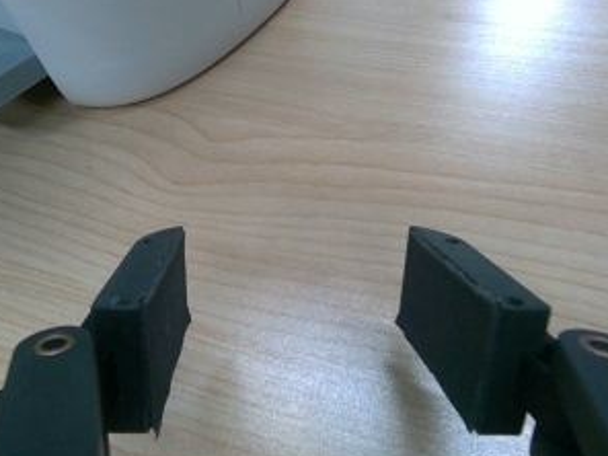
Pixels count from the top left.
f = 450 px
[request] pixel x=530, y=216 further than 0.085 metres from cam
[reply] yes
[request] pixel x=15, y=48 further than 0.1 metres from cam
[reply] yes
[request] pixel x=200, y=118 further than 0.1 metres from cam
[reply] yes
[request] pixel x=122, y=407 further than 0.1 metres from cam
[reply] no
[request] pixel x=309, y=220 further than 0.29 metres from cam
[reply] no
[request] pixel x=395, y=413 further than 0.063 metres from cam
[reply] yes
